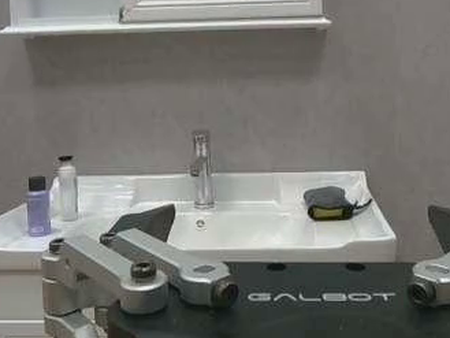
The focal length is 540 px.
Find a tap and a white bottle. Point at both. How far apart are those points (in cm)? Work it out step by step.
Tap: at (199, 170), depth ~ 123.9 cm
White bottle: at (69, 185), depth ~ 122.0 cm
Gap across the image ~ 29.8 cm
Depth gap = 123.9 - 122.0 = 1.9 cm
Distance = sqrt(gap across the image**2 + depth gap**2) = sqrt(29.8**2 + 1.9**2) = 29.9 cm
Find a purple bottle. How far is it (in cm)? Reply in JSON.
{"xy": [38, 197], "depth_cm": 110.6}
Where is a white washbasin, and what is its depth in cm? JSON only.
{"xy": [257, 222], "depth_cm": 127.1}
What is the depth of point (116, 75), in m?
1.397
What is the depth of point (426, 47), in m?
1.369
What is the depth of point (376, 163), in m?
1.392
